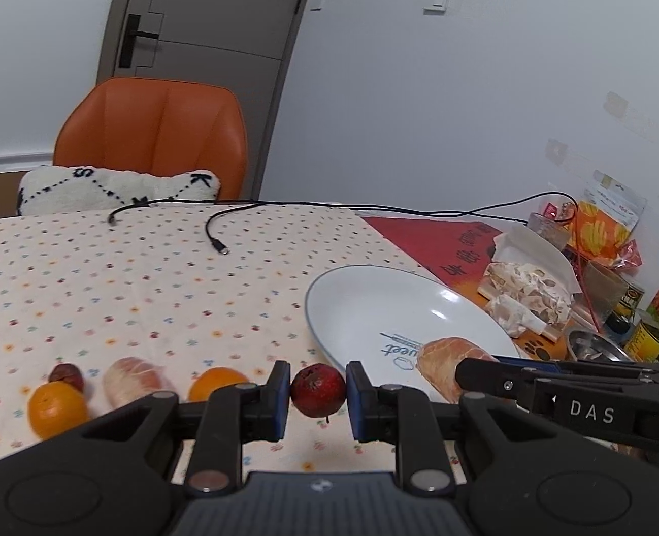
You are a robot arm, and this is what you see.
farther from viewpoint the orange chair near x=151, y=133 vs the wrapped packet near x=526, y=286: the orange chair
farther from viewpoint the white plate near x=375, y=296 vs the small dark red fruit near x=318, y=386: the white plate
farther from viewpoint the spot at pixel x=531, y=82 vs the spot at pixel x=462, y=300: the spot at pixel x=531, y=82
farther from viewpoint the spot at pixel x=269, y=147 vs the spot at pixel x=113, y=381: the spot at pixel x=269, y=147
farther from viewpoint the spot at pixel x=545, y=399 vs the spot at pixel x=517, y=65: the spot at pixel x=517, y=65
